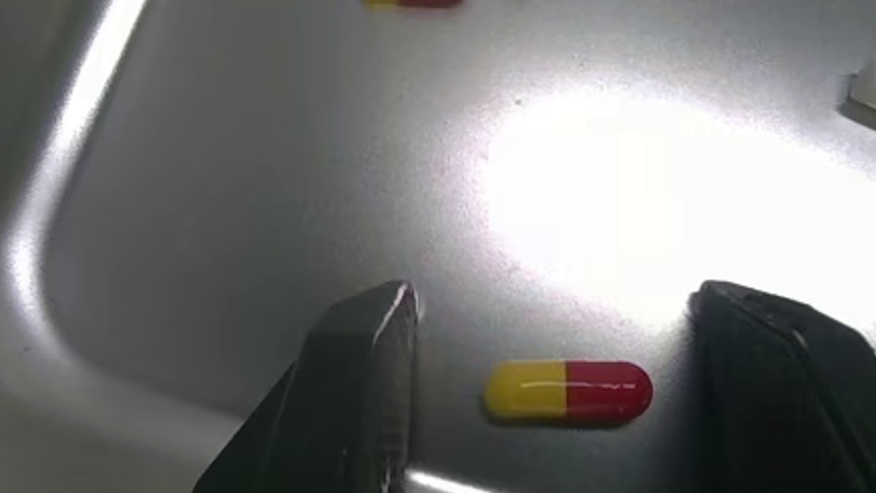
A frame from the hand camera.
Lengthwise, the red-yellow capsule at pixel <567, 391> comes in at around 21 millimetres.
